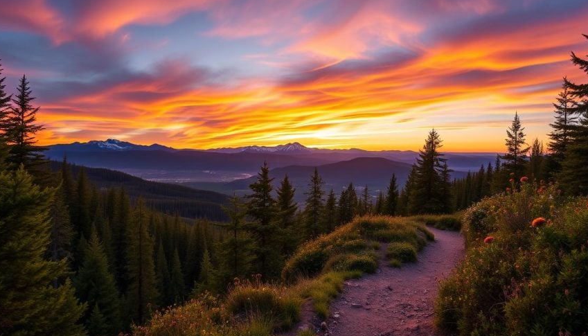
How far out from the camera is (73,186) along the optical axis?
5293 centimetres

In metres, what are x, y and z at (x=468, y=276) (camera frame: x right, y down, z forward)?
(3.20, 1.97, 5.13)

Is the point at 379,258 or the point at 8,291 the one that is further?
the point at 379,258

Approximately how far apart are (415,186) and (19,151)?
35113 millimetres

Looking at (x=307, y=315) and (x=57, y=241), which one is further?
(x=57, y=241)

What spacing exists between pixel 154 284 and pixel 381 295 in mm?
40150

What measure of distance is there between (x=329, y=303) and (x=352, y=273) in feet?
7.46

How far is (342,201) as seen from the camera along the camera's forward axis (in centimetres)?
4738

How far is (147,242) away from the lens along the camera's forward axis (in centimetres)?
3663

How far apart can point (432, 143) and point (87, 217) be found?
189 feet

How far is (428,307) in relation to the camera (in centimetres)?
702

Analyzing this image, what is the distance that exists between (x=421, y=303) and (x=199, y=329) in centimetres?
560

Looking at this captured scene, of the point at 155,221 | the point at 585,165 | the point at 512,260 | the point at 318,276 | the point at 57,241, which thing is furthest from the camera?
the point at 155,221

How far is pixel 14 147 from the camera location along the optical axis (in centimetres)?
1957

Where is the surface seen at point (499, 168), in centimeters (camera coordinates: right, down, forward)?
(3195, 0, 4298)

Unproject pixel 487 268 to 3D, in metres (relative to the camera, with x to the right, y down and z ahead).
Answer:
(3.43, 1.77, 4.95)

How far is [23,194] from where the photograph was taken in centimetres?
762

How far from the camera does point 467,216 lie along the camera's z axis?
573 inches

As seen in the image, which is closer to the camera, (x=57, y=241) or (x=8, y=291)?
(x=8, y=291)

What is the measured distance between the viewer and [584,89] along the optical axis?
14.3m

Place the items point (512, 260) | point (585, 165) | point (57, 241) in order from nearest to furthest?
point (512, 260), point (585, 165), point (57, 241)

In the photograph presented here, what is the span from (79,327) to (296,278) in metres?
8.50

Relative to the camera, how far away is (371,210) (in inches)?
1981
